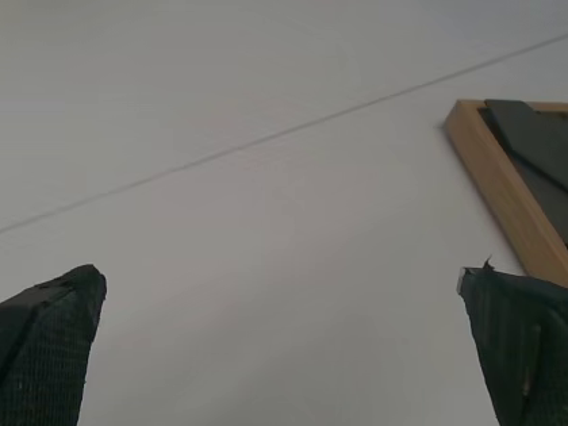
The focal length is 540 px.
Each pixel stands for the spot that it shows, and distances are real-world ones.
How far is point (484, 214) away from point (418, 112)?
0.271 feet

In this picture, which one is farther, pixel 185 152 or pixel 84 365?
pixel 185 152

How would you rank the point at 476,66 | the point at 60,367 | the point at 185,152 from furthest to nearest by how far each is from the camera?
the point at 476,66 > the point at 185,152 > the point at 60,367

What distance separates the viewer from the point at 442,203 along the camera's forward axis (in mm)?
310

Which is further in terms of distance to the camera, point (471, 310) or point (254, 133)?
point (254, 133)

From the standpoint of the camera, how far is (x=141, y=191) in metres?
0.259

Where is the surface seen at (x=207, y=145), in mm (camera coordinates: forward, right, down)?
(288, -42, -36)

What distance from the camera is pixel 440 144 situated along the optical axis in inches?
13.45

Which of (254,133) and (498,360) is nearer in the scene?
(498,360)

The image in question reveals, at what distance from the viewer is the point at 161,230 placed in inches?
9.71

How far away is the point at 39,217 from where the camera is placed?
0.236m

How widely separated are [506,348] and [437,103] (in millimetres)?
303

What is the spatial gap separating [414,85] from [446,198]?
0.098 m

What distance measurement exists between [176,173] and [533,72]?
0.295 meters

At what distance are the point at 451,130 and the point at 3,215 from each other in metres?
0.261

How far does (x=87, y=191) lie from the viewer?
0.824 ft

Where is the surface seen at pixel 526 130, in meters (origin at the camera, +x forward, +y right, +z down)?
(0.322, 0.140, -0.047)

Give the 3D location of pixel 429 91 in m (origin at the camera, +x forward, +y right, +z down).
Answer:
(0.372, 0.097, -0.082)

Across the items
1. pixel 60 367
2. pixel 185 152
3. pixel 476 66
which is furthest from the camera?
pixel 476 66

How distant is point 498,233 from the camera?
0.999 ft

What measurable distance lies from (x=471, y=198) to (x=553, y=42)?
0.728ft

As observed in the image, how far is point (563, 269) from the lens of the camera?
10.42 inches

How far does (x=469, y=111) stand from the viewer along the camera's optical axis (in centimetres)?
32.8
